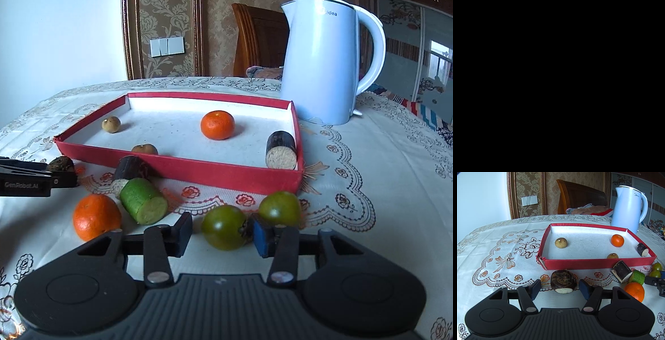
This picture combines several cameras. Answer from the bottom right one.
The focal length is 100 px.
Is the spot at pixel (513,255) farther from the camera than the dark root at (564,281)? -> yep
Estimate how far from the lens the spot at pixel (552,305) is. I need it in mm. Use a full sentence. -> In this image, the depth of the spot at pixel (552,305) is roughly 135 mm.
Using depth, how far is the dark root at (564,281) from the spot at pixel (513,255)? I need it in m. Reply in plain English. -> Straight-line distance, the dark root at (564,281) to the spot at pixel (513,255): 0.163 m.
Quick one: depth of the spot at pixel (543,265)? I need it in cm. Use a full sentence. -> Seen from the camera, the spot at pixel (543,265) lies at a depth of 18.0 cm.
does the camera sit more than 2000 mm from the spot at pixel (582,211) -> nope
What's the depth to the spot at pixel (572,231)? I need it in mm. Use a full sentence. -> In this image, the depth of the spot at pixel (572,231) is roughly 329 mm.
